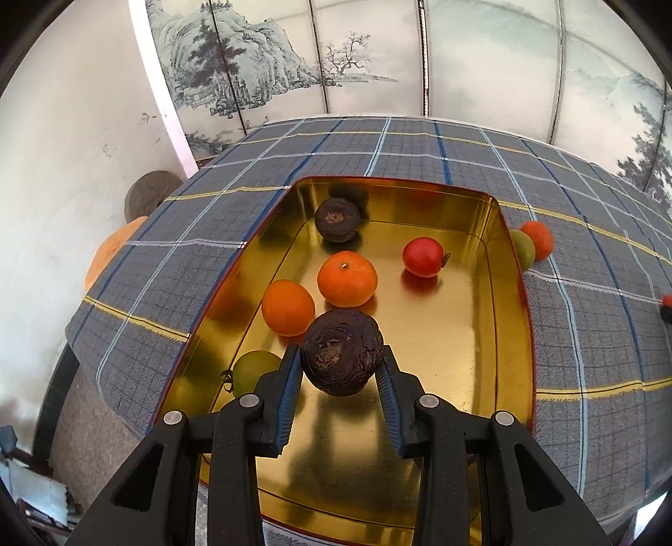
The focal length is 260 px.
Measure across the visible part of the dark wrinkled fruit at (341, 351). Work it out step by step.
Actual span ~ 3.8 cm
Edges: (323, 392), (359, 311)
Span in pixels = sqrt((359 - 323)**2 + (392 - 311)**2) = 89 px
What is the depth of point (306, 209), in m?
0.234
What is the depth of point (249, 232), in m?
0.260
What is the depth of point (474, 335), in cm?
15.9
